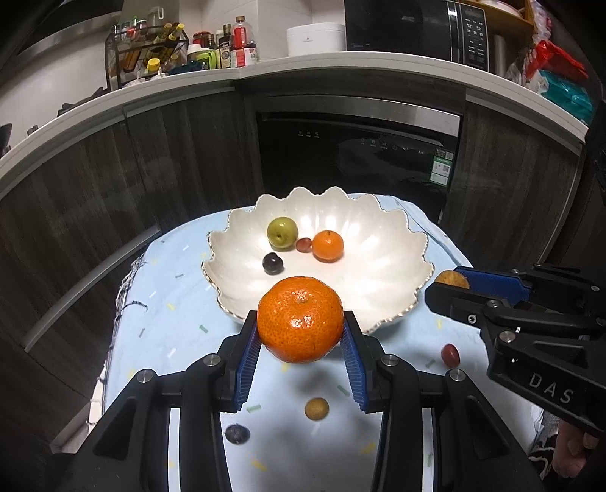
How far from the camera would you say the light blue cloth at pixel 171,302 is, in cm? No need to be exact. 29 cm
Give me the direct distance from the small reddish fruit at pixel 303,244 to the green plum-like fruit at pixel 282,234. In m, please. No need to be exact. 0.03 m
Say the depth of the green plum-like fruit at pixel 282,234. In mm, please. 338 mm
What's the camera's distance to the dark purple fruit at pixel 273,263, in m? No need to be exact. 0.31 m
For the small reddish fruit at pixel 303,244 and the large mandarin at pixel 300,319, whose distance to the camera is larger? The small reddish fruit
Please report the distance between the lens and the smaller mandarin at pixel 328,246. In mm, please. 320 mm
